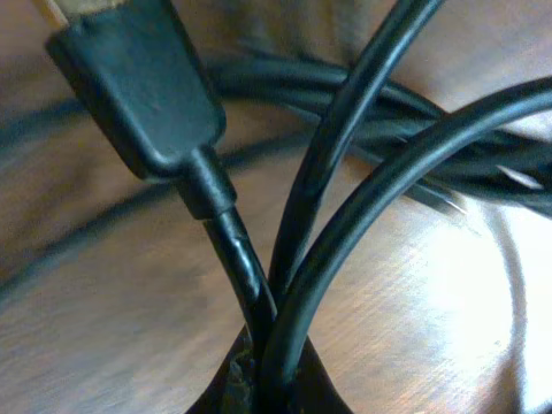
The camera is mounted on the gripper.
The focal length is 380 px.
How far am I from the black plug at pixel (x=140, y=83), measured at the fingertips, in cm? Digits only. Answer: 6.7
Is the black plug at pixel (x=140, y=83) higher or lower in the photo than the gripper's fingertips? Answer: higher
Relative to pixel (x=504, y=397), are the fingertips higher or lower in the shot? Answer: higher
